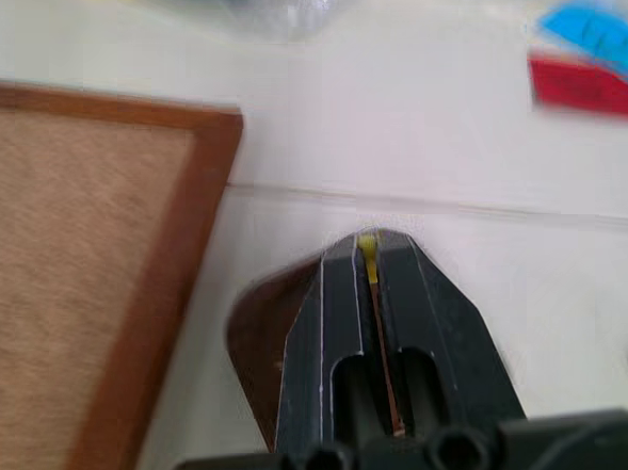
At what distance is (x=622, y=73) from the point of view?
25.8 centimetres

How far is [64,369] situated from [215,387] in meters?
0.05

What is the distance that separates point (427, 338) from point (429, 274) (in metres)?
0.01

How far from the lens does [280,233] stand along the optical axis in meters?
0.18

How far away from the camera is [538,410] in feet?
0.50

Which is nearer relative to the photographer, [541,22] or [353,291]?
[353,291]

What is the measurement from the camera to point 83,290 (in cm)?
15.2

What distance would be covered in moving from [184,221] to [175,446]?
0.08m

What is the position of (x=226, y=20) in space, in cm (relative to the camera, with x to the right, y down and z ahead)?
(-5.1, -12.6, 24.5)

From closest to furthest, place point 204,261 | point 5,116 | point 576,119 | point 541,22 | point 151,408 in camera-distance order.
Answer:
point 151,408 < point 204,261 < point 5,116 < point 576,119 < point 541,22

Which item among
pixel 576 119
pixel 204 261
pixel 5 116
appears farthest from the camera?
pixel 576 119

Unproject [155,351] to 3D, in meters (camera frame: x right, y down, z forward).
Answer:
(-0.055, 0.040, 0.145)

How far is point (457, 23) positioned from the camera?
270 millimetres

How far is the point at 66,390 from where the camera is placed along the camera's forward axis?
0.13 metres

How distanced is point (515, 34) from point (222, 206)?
22.7 cm

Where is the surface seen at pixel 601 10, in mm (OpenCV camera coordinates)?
(190, -149, 271)

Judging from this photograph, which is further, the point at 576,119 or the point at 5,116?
the point at 576,119

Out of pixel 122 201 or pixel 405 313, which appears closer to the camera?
pixel 405 313

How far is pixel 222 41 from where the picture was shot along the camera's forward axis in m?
0.24

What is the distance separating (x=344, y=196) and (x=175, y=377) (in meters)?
0.10

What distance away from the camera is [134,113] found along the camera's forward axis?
0.20m

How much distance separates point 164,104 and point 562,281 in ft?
0.65

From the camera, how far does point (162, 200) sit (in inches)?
7.02
